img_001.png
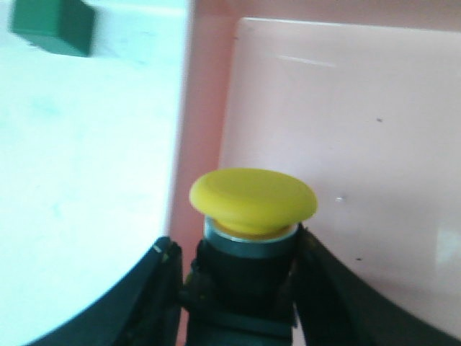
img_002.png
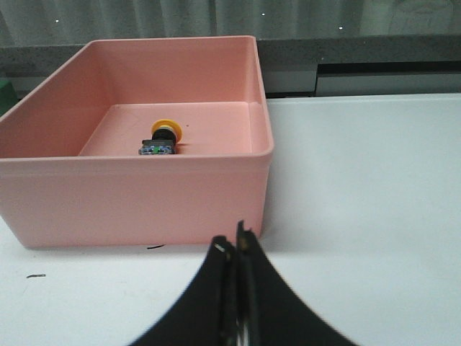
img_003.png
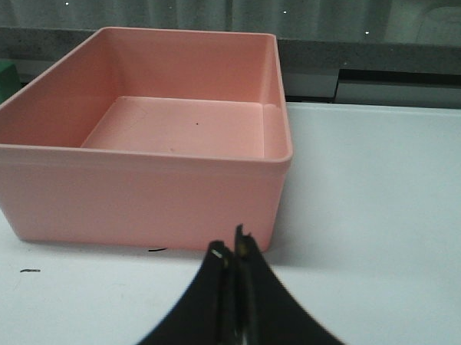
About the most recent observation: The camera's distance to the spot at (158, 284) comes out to 29 centimeters.
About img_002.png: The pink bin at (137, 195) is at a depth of 28 centimeters.
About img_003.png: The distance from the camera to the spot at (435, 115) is 55 centimeters.
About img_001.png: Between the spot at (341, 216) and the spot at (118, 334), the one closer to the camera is the spot at (118, 334).
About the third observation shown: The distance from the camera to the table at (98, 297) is 28 centimeters.
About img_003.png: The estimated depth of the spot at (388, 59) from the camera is 53 centimeters.
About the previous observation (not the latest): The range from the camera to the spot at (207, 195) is 28 centimeters.
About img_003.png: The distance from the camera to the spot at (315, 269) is 31 centimeters.
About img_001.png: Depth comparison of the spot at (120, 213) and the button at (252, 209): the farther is the spot at (120, 213).
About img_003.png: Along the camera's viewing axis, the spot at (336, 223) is 36 centimeters out.
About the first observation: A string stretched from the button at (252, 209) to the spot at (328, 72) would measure 24 centimeters.
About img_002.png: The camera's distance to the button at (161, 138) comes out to 42 centimeters.
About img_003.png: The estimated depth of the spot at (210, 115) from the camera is 53 centimeters.
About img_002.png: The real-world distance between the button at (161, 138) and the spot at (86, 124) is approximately 13 centimeters.
